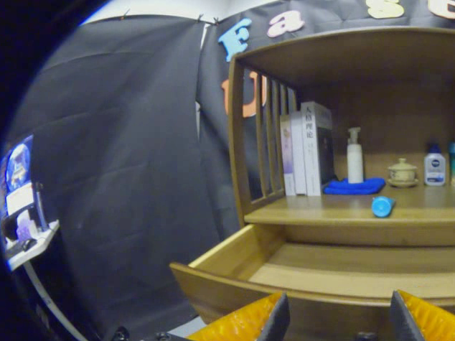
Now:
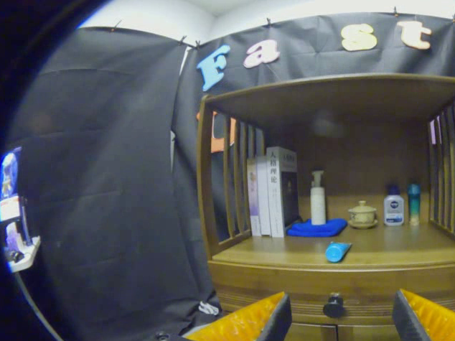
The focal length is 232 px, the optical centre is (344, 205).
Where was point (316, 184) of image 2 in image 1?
[353, 141]
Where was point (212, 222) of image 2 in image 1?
[244, 185]
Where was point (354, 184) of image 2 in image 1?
[391, 144]
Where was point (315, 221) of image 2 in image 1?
[352, 179]
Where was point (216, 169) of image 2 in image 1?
[248, 133]
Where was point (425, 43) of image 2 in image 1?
[453, 13]
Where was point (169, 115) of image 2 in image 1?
[193, 87]
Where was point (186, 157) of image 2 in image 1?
[214, 125]
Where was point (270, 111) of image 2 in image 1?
[302, 67]
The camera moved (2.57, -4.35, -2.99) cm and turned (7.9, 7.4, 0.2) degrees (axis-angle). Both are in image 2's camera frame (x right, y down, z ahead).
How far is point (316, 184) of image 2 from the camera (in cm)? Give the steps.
In image 1: (353, 141)
Lens distortion: too large to triangulate
Depth ≈ 70.2 cm
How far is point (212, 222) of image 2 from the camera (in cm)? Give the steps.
In image 1: (244, 185)
Lens distortion: too large to triangulate
Depth ≈ 43.2 cm
